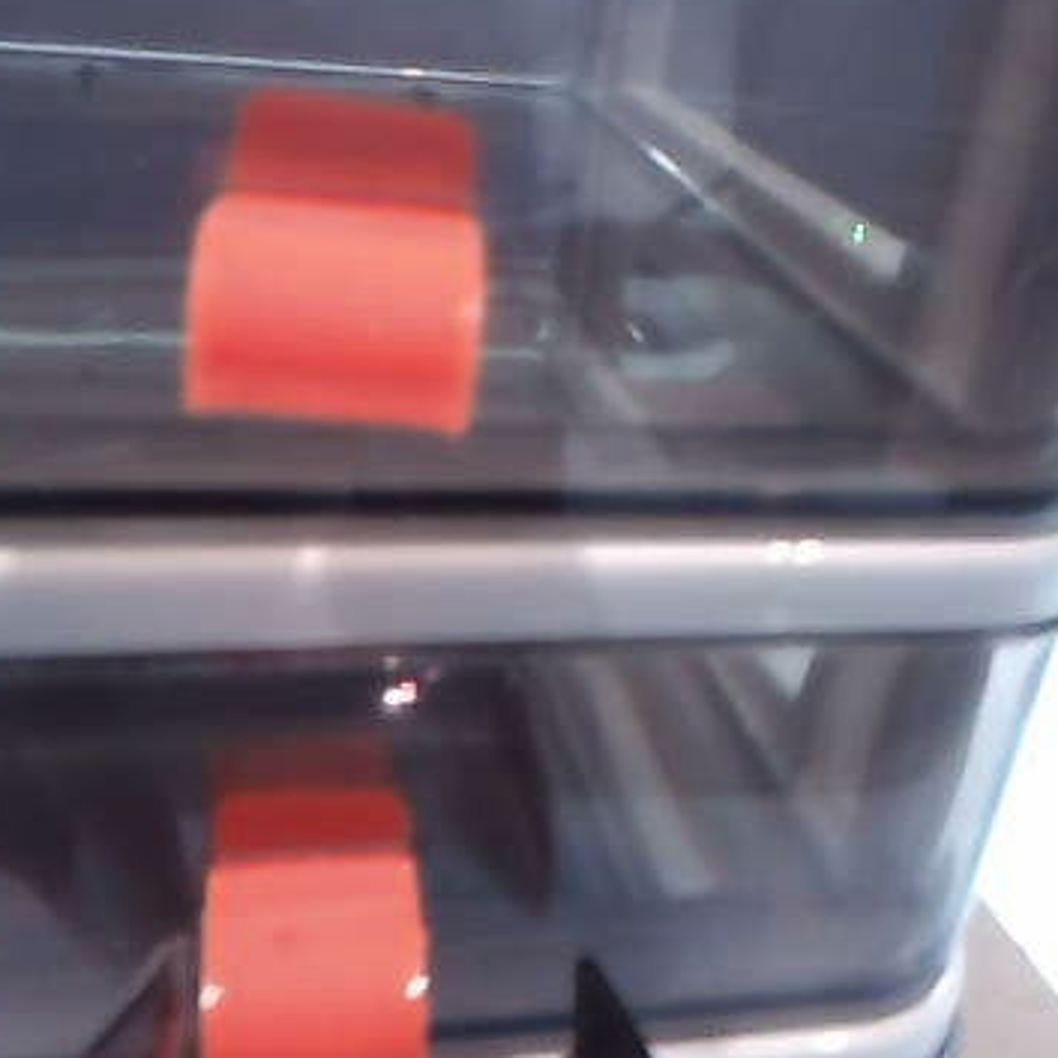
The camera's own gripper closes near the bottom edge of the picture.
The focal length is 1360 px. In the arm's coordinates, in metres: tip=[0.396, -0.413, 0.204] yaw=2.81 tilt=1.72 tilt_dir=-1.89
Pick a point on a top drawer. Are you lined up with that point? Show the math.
Top drawer: at (133, 130)
Where the gripper would land if lowered vertically: (381, 1010)
Gap right in the image ≈ -0.021 m
Gap up in the image ≈ 0.011 m
Image right, in the arm's axes = (cos(yaw), sin(yaw)) = (cos(2.81), sin(2.81)) = (-0.946, 0.326)
Image up, in the arm's axes = (-sin(yaw), cos(yaw)) = (-0.326, -0.946)
Move = gap right * image right + gap up * image up = -0.021 * (-0.946, 0.326) + 0.011 * (-0.326, -0.946) = (0.016, -0.017) m
Goal = tip + move = (0.396, -0.413) + (0.016, -0.017) = (0.412, -0.430) m
Length of the move = sqrt(0.016^2 + (-0.017)^2) = 0.023 m
Lined up (within 0.02 m)? 0.023 >= 0.02, so no
